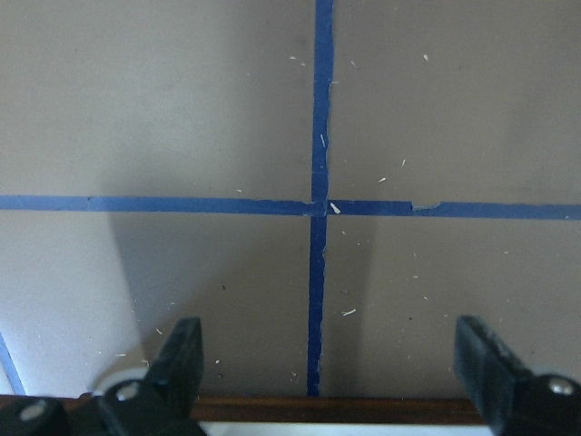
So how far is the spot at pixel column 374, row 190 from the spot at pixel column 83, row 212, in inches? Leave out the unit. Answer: 7.0
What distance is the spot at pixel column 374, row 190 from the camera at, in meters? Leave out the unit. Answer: 0.246
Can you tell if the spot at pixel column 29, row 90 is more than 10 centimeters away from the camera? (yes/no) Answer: Yes.
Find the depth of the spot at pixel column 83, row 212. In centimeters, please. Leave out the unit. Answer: 26.4
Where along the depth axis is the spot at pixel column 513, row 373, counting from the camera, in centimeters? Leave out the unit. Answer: 10.6
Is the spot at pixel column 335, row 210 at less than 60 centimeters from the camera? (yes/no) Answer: Yes.
